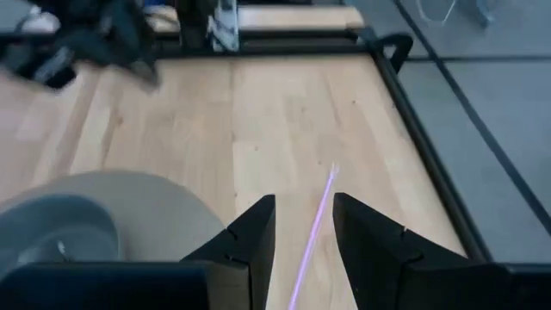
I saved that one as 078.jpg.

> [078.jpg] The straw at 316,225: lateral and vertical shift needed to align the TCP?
Right 1.7 inches; down 6.7 inches.
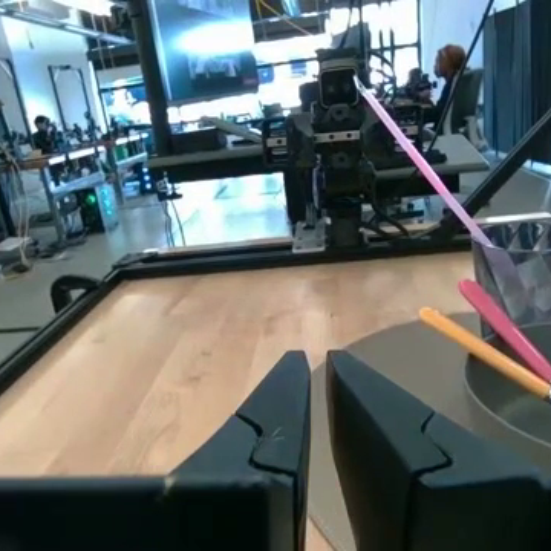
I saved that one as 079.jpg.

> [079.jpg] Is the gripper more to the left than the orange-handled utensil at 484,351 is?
Yes.
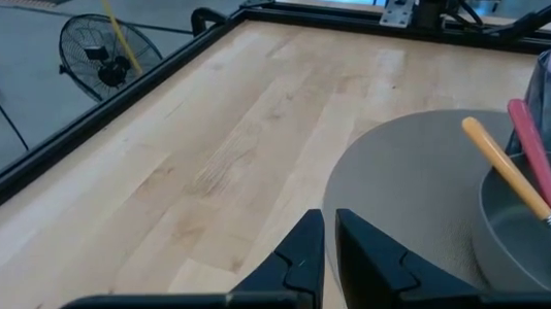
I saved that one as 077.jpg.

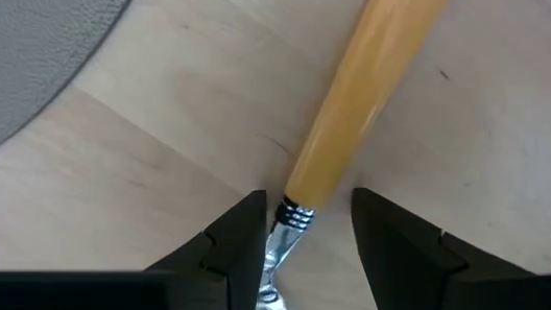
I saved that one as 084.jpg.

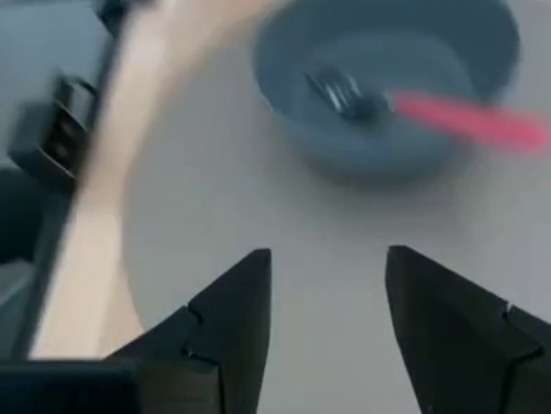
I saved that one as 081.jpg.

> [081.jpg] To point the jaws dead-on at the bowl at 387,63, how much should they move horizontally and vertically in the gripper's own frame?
Right 2.7 inches; up 0.8 inches.
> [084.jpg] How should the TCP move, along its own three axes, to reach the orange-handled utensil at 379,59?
Right 0.6 inches; up 1.8 inches; back 0.4 inches.
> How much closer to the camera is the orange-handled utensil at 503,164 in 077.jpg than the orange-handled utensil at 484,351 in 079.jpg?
2.8 inches.
